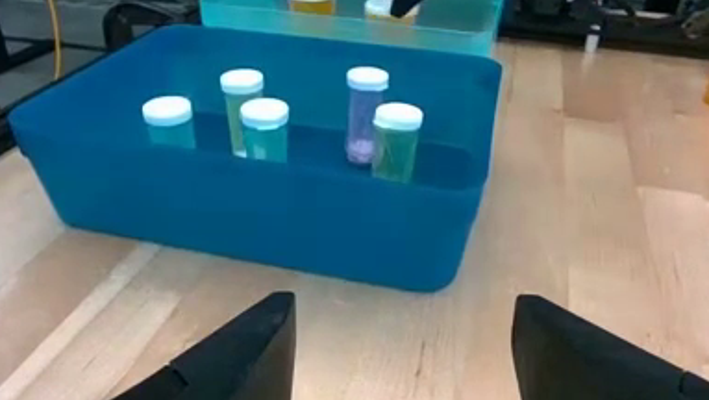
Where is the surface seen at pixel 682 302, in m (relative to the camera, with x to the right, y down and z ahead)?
(0.174, 0.055, 0.315)

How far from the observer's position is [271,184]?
11.53 inches

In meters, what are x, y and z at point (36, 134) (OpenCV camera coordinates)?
(-0.167, -0.034, 0.312)

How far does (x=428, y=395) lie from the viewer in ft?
0.849

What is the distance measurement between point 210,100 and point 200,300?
0.225m

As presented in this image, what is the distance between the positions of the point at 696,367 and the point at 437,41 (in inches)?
11.20

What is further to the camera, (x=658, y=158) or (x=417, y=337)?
(x=658, y=158)

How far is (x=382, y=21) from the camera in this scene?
465 millimetres

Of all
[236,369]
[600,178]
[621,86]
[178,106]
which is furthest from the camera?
[621,86]

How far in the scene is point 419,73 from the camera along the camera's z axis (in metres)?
0.433

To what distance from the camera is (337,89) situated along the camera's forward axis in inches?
17.84

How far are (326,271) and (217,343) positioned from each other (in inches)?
9.35

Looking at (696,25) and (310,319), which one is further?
(696,25)

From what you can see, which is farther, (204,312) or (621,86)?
(621,86)

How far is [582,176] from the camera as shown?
425 millimetres

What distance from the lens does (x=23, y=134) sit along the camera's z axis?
31.4cm

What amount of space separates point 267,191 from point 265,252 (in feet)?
0.137

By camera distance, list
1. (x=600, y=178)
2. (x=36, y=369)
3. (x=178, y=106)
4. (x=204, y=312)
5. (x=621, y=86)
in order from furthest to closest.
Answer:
(x=621, y=86), (x=600, y=178), (x=178, y=106), (x=204, y=312), (x=36, y=369)

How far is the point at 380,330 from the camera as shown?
29.2 centimetres

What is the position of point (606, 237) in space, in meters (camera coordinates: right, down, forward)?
(0.153, 0.023, 0.364)

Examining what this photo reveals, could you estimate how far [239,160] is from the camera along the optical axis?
289 mm

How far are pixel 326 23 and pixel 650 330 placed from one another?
0.325 metres

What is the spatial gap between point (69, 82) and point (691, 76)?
559 millimetres
